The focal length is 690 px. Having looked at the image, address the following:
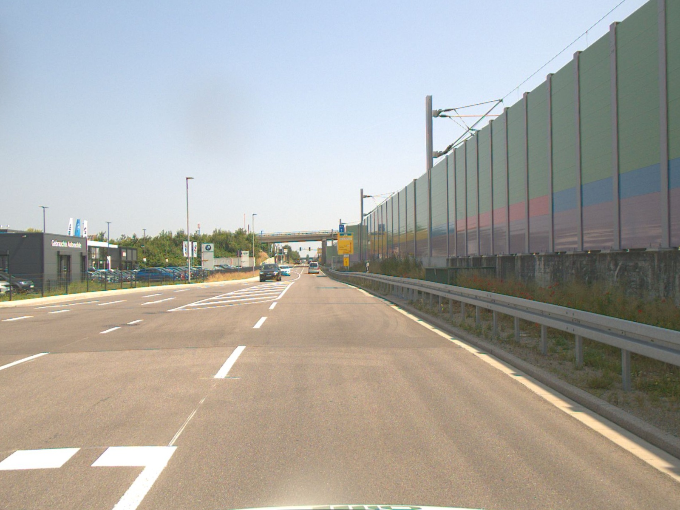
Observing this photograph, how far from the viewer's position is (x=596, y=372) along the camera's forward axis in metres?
8.38

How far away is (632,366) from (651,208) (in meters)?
6.04

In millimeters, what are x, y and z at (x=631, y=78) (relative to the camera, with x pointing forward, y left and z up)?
(14091, -5959, 3434)

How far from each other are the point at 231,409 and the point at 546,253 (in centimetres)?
1350

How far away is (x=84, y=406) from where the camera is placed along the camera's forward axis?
22.9ft

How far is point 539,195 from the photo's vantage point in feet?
64.9

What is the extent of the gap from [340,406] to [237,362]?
10.1 ft

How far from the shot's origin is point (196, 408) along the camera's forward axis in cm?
675

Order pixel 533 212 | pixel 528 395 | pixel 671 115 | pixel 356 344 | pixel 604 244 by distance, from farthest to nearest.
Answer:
pixel 533 212 > pixel 604 244 > pixel 671 115 > pixel 356 344 > pixel 528 395

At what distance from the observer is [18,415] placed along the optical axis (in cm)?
659

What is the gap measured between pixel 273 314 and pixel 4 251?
36717 millimetres

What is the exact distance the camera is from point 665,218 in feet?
41.9

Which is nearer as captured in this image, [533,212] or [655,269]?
[655,269]

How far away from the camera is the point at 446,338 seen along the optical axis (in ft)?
42.1

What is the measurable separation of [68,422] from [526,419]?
426 centimetres

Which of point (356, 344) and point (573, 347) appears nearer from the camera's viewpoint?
point (573, 347)

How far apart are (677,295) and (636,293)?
83cm

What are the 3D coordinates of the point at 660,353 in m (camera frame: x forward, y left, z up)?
(6.76, -3.13, -0.92)

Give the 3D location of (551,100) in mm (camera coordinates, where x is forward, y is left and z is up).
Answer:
(18613, -5709, 3996)

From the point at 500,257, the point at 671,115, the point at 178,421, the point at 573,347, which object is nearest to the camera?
the point at 178,421

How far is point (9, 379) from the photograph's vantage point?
8766 millimetres

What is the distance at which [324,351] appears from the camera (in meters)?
10.8
